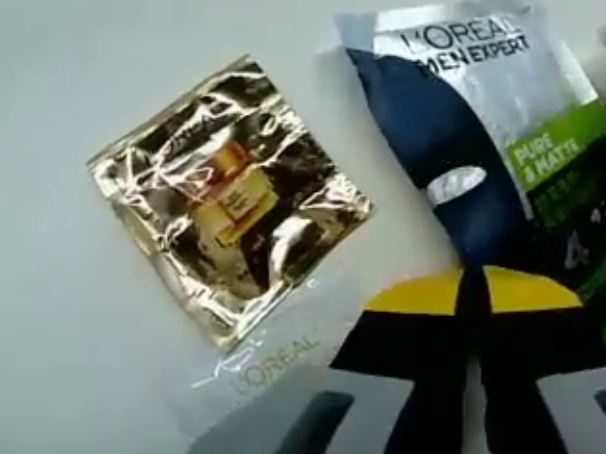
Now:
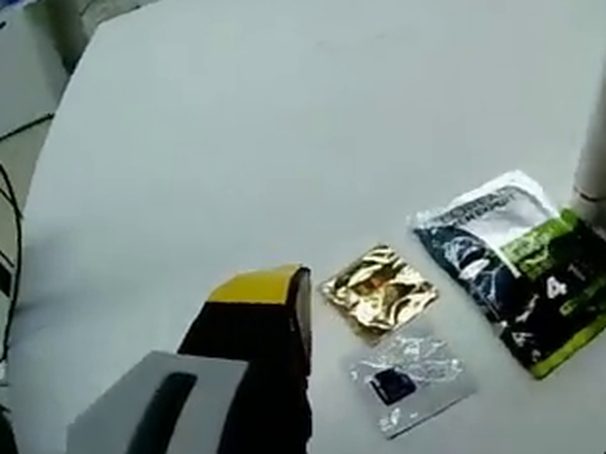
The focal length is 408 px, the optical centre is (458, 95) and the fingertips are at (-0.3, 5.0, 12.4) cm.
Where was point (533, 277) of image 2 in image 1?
[550, 226]
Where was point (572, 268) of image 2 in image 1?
[596, 217]
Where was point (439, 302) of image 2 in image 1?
[365, 231]
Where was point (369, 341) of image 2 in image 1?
[210, 333]
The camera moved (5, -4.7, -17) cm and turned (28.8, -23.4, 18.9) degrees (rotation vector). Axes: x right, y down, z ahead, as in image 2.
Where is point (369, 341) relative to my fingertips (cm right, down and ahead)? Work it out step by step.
Match in image 1: (210, 333)
Lens distortion: large, but it has little effect on this depth
Corrected for the turn = (210, 333) rotated by (-28.8, 23.4, -18.9) degrees = (484, 775)
Shift in y = 775 - 341 = 434 px
Pixels from centre = 775 - 95 = 680 px
Depth = (focal length · move down - pixels from centre · move ahead) / shift = (408 · (-4.7) - 680 · (-17)) / 434 = (-1917.6 - (-11560)) / 434 = 9642.4 / 434 = 22.2 cm
Right of the camera ≈ -5.7 cm
Down from the camera ≈ 15.7 cm
From the fingertips = (right, down, depth) - fingertips = (-5.7, 15.7, 22.2) - (-0.3, 5.0, 12.4) = (-5.4, 10.7, 9.8) cm
Between the fingers? no
